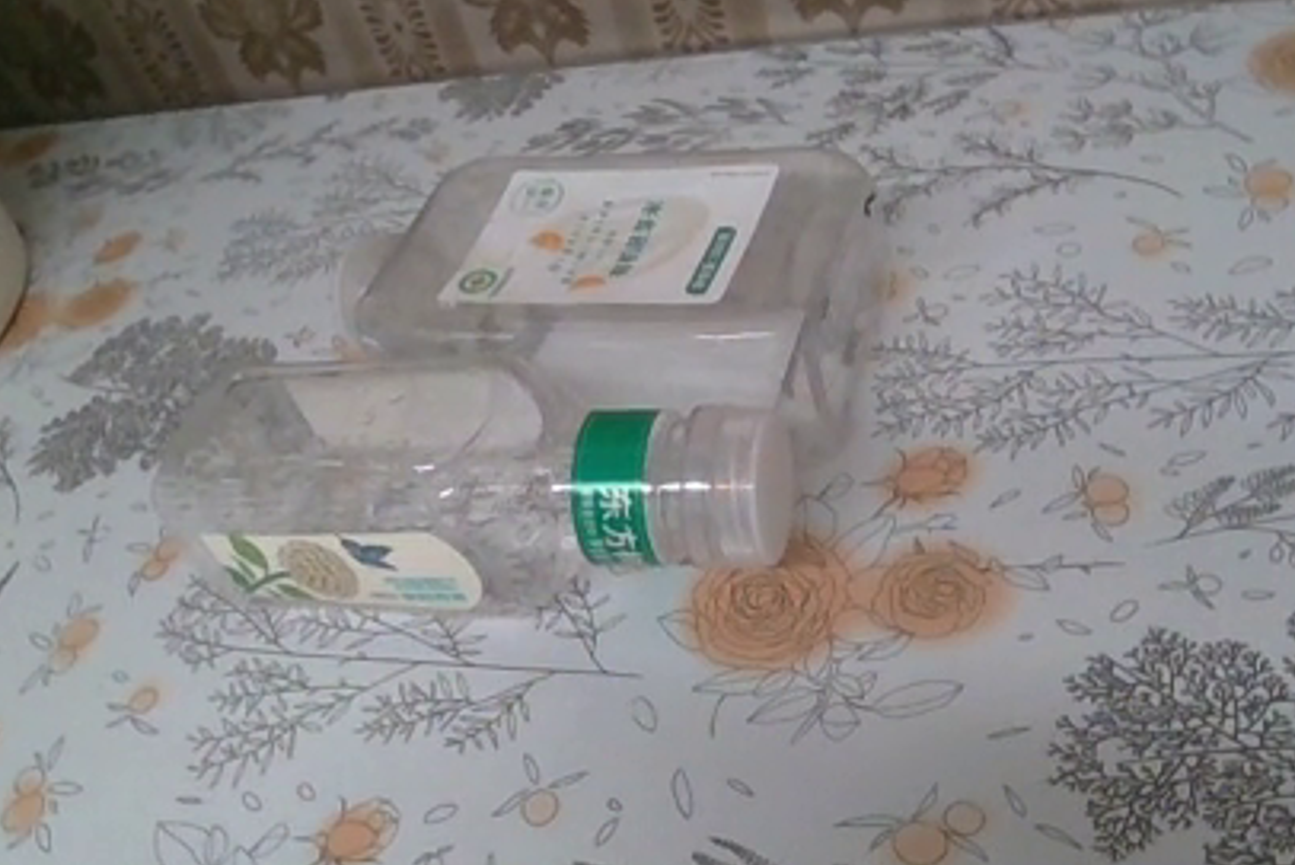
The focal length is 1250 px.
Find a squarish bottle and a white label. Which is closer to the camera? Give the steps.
Squarish bottle: pixel (441, 483), depth ≈ 30.1 cm
White label: pixel (604, 234), depth ≈ 35.4 cm
Comparison: 30.1 < 35.4
Answer: squarish bottle
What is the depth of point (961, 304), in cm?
37.2
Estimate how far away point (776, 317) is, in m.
0.311
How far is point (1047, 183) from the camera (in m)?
0.398
